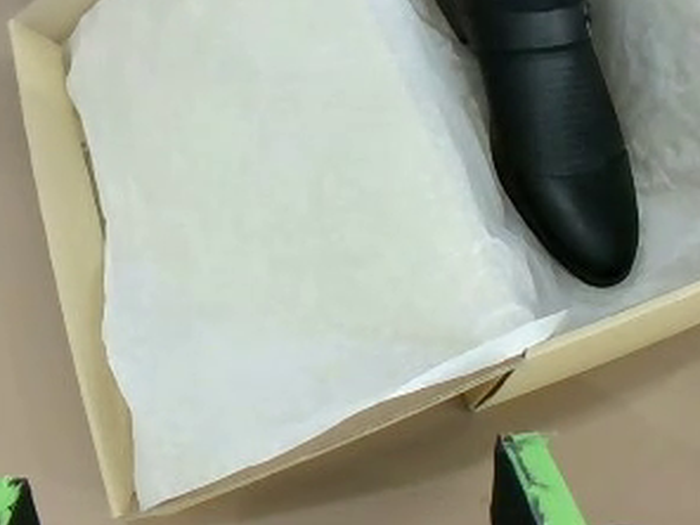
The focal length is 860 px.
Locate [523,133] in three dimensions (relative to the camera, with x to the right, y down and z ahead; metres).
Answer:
(0.099, -0.071, 0.477)

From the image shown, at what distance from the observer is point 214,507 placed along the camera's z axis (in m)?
0.454

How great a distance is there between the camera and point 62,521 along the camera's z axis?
1.496 feet

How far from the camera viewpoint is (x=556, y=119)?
18.44 inches

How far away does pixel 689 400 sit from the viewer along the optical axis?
47.8 cm

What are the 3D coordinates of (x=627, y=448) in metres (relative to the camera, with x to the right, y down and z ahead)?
(0.159, 0.106, 0.469)

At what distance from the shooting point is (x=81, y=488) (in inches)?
18.20

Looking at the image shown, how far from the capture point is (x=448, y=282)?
38.1 cm

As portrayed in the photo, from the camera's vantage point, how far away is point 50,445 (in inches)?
18.60

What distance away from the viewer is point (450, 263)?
0.383m

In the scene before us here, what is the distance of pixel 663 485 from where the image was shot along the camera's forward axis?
0.460 metres

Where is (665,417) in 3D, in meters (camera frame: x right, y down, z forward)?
(0.183, 0.091, 0.475)
